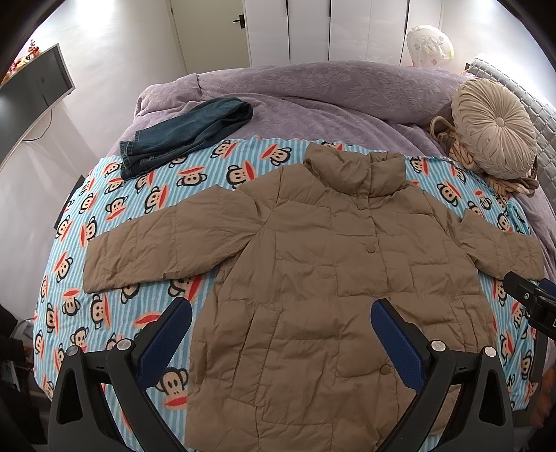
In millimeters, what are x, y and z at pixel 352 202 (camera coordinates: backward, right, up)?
(-411, 146, 70)

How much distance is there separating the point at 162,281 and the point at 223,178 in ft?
0.852

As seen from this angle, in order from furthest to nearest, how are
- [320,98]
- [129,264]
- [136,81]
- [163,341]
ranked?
[136,81]
[320,98]
[129,264]
[163,341]

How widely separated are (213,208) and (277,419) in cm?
35.5

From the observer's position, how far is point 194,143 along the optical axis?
52.2cm

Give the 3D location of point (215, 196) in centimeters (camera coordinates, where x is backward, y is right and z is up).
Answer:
(-38.6, -12.0, 7.6)

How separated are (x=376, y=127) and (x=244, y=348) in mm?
720

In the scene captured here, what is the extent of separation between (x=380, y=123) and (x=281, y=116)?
33.5cm

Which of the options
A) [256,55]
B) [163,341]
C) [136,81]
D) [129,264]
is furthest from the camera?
[256,55]

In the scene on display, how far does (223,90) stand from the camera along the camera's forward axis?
696mm

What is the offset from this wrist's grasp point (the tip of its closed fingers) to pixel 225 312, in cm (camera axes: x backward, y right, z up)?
(-15.7, -7.8, -7.3)

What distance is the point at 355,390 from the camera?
0.219 meters

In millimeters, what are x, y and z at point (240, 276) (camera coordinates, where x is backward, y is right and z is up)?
(-323, -60, -60)

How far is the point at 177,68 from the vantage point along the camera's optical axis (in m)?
1.748

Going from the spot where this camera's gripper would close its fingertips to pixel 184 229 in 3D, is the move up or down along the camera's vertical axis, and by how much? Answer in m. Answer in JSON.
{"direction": "up", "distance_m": 0.049}

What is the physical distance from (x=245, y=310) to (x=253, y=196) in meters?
0.212

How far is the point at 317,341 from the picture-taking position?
10.44 inches

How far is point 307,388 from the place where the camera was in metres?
0.230

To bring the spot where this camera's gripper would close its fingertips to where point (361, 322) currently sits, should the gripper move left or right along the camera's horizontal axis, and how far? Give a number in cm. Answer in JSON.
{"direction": "right", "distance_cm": 11.5}

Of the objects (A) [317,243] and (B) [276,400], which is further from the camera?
(A) [317,243]

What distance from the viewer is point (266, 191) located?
1.316 ft

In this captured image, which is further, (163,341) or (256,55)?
(256,55)

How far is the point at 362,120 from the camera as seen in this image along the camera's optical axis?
24.24 inches

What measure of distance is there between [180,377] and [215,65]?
2.846 metres

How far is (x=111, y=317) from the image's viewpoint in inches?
11.95

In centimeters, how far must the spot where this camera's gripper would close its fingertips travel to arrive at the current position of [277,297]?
18.6

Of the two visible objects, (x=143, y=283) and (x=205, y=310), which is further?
(x=143, y=283)
